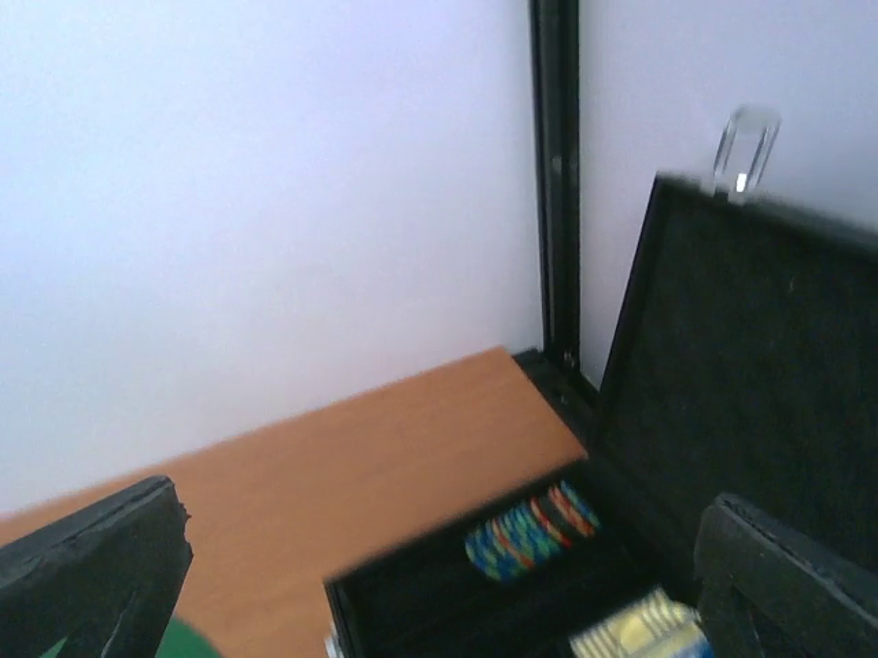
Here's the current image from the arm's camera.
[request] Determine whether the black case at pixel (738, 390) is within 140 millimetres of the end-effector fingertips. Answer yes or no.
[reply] No.
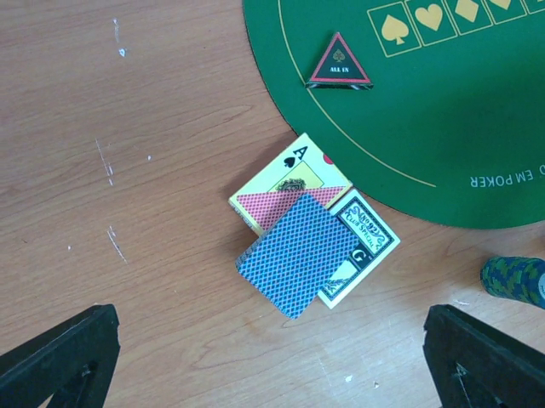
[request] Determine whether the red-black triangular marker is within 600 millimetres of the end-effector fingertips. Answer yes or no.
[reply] Yes.
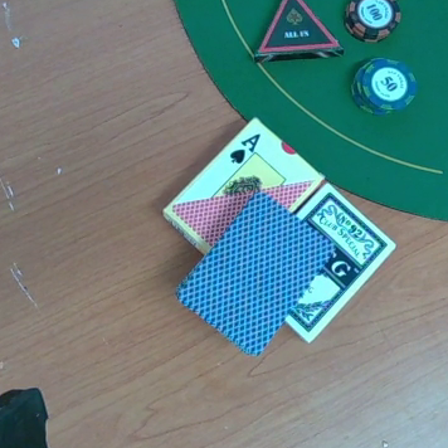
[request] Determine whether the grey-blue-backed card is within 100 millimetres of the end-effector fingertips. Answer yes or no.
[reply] No.
